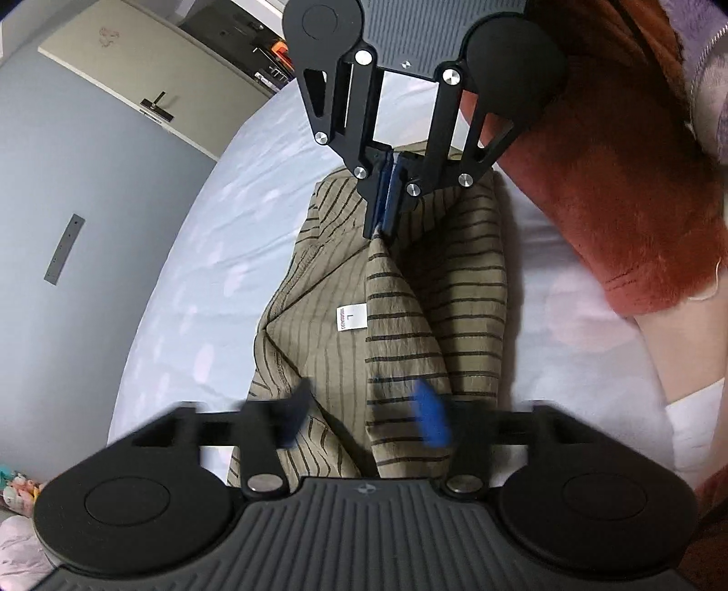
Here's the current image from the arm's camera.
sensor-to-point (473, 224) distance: 21.8 cm
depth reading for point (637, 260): 11.7 cm
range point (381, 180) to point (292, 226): 28.9 cm
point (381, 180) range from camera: 16.6 cm
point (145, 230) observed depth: 151.8 cm
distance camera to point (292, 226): 43.1 cm
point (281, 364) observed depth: 27.0 cm
